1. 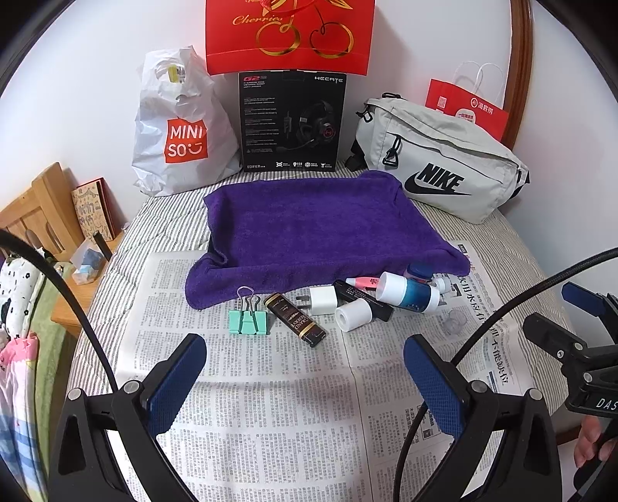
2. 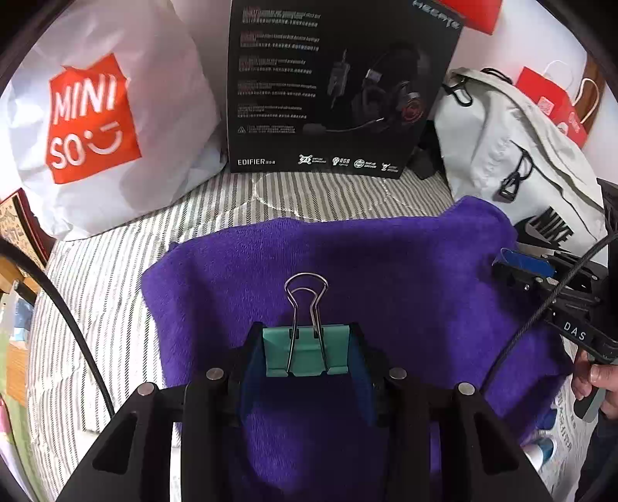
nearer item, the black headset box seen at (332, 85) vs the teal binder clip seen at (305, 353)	the teal binder clip
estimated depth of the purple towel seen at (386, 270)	18.2cm
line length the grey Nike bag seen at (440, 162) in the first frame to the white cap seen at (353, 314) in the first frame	35.9cm
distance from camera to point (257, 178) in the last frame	23.7cm
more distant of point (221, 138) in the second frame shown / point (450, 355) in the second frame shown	point (221, 138) in the second frame shown
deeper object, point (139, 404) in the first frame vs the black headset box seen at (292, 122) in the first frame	the black headset box seen at (292, 122) in the first frame
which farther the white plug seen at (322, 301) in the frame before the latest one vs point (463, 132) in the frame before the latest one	point (463, 132) in the frame before the latest one
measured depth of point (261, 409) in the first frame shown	18.9cm
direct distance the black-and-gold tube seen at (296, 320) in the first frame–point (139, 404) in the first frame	20.4cm
